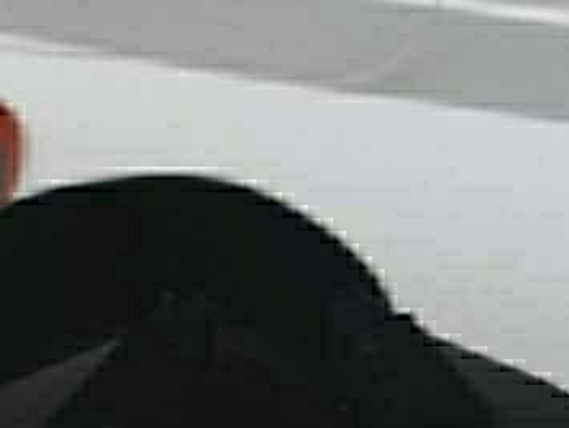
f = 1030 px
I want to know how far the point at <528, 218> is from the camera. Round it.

77 centimetres

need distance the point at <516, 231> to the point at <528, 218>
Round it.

2 centimetres

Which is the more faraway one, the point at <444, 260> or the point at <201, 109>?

the point at <201, 109>

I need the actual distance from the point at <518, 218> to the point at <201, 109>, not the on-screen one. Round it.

28 centimetres

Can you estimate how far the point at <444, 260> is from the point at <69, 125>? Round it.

32 centimetres

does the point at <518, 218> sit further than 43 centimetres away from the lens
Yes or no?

yes

